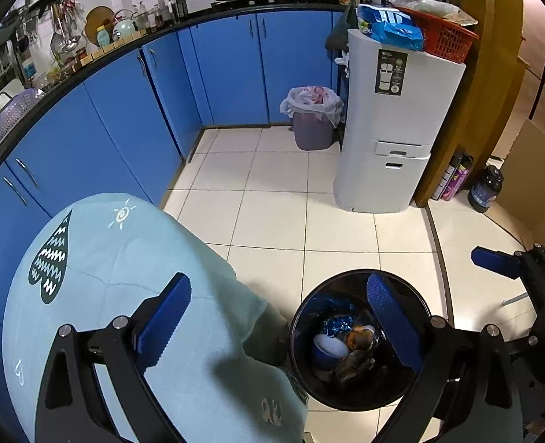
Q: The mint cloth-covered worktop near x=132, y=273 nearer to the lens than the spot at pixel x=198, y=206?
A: Yep.
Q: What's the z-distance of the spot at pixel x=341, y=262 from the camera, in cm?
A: The depth is 82.7 centimeters.
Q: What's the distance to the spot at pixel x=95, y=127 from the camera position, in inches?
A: The spot at pixel x=95, y=127 sits about 21.9 inches away.
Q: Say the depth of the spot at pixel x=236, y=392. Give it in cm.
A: It's 13.5 centimeters away.
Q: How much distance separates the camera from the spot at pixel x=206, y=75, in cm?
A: 109.2 centimeters, roughly.
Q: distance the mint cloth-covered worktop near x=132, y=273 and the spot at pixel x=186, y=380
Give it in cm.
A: Close to 12.4 centimeters.
